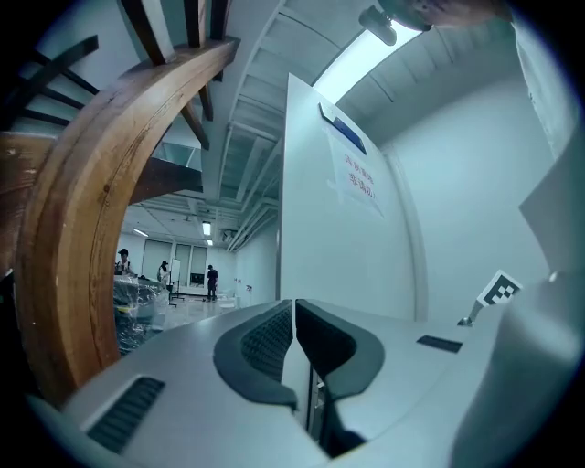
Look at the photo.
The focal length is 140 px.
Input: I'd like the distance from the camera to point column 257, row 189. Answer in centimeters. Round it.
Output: 199
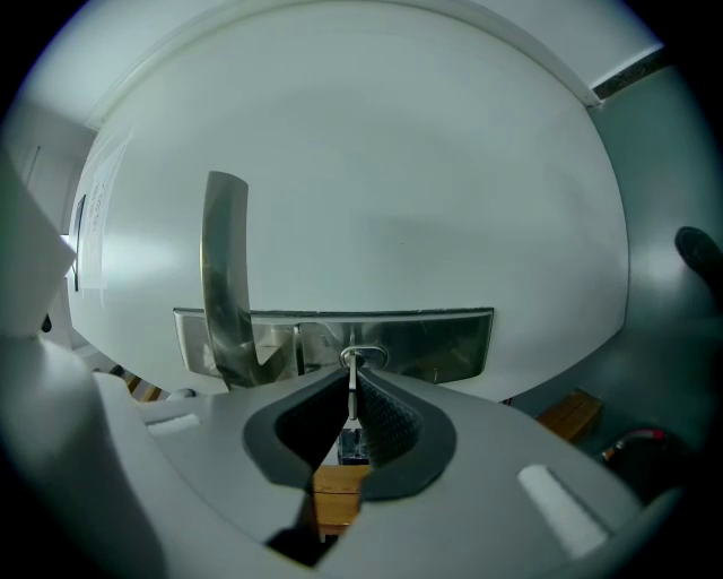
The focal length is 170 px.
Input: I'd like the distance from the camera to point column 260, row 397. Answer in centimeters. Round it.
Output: 6
